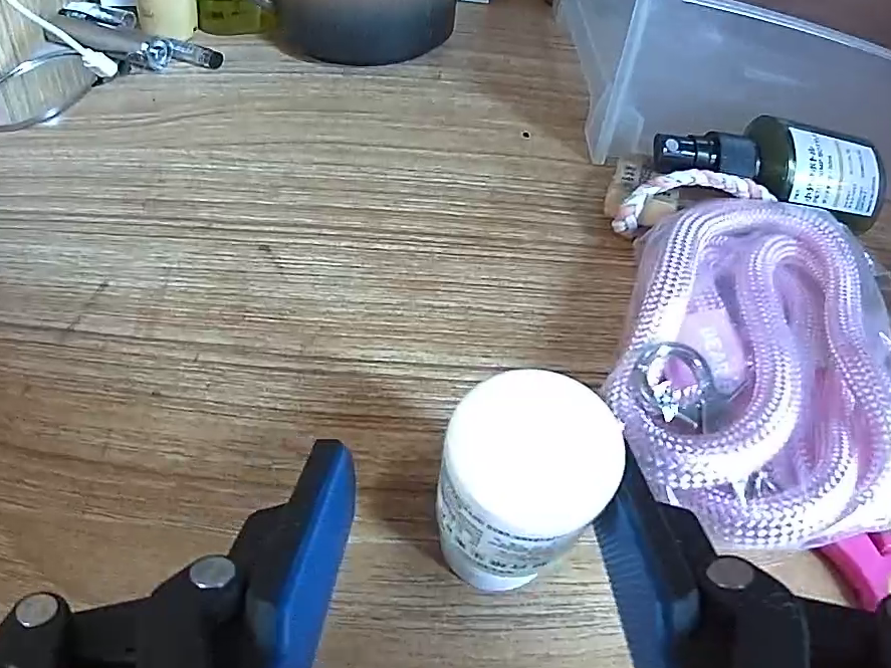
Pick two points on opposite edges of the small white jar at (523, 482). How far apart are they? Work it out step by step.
Actual size ≈ 2.8 cm
Endpoints: (450, 416), (581, 534)
Size in the image = √((581 - 450)² + (534 - 416)²) = 176 px
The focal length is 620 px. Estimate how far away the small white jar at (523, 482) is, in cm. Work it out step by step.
Distance = focal length · actual size / size in the image = 620 · 2.8 / 176 = 9.9 cm
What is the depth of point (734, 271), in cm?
17.0
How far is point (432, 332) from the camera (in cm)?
17.0
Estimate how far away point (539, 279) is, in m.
0.189
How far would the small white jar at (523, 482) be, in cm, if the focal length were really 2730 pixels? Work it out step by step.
Distance = focal length · actual size / size in the image = 2730 · 2.8 / 176 = 43.4 cm
